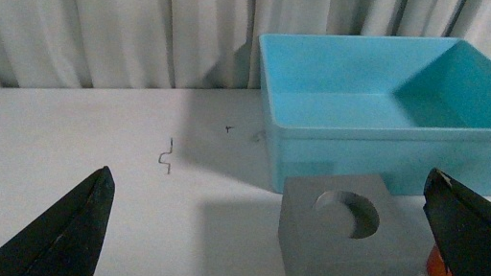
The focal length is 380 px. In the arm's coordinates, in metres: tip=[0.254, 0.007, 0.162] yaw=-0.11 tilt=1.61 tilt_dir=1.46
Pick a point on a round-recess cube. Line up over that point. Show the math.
Round-recess cube: pixel (341, 258)
Spot straight below the gripper: below the picture
Offset right in the picture: about 0.077 m
Offset up in the picture: about 0.099 m
Picture right, in the arm's axes = (cos(yaw), sin(yaw)) = (cos(-0.11), sin(-0.11)) = (0.994, -0.110)
Picture up, in the arm's axes = (-sin(yaw), cos(yaw)) = (0.110, 0.994)
Move = offset right * picture right + offset up * picture up = 0.077 * (0.994, -0.110) + 0.099 * (0.110, 0.994) = (0.087, 0.090) m
Goal = tip + move = (0.254, 0.007) + (0.087, 0.090) = (0.341, 0.097) m
Distance to move = sqrt(0.087^2 + 0.090^2) = 0.125 m
Already lined up (within 0.02 m)? 0.125 >= 0.02, so no
